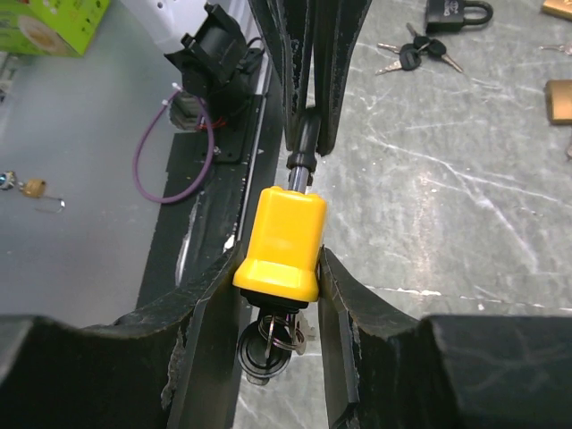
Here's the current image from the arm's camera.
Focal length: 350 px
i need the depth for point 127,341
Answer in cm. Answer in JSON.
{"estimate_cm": 4.6}
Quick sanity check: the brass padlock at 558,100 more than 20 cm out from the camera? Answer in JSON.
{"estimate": true}
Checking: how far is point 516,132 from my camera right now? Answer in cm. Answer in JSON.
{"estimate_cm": 43.1}
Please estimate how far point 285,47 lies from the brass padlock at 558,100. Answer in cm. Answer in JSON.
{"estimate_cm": 44.6}
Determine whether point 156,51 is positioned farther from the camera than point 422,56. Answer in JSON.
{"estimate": true}
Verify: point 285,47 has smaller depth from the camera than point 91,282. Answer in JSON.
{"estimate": true}
